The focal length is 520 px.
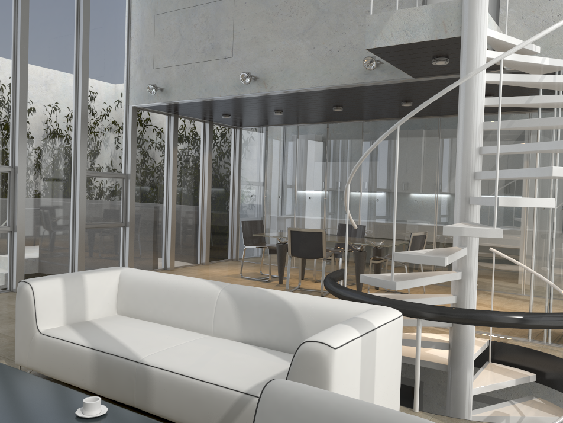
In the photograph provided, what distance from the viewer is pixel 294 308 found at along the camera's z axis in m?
3.35

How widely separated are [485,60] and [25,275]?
20.2 ft

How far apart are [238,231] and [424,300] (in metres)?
6.86

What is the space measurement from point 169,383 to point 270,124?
7450 millimetres

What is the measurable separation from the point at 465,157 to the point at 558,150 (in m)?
0.69

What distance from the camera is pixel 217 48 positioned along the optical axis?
7.28 metres

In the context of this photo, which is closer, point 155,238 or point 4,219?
point 4,219

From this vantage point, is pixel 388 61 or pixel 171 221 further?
pixel 171 221

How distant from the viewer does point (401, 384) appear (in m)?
6.72

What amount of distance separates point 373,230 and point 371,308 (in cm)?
594

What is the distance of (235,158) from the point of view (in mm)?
10593

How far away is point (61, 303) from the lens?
383 centimetres

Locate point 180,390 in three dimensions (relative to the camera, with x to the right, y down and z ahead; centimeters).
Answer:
(-55, 98, 289)

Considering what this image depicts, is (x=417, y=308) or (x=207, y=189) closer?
(x=417, y=308)

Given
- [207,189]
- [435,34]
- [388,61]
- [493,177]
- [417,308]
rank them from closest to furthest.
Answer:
[417,308], [493,177], [435,34], [388,61], [207,189]

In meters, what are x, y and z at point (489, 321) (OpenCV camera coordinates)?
(1.26, 0.67, 3.18)

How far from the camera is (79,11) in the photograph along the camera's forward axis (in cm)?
748

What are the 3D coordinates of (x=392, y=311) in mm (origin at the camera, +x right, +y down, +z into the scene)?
(650, 584, 3075)

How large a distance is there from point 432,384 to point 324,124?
4882 mm

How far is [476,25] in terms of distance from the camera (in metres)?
4.13

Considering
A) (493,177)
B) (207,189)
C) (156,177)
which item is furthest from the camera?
(207,189)

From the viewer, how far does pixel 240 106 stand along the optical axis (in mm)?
8045

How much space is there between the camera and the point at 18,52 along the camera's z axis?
22.1 ft
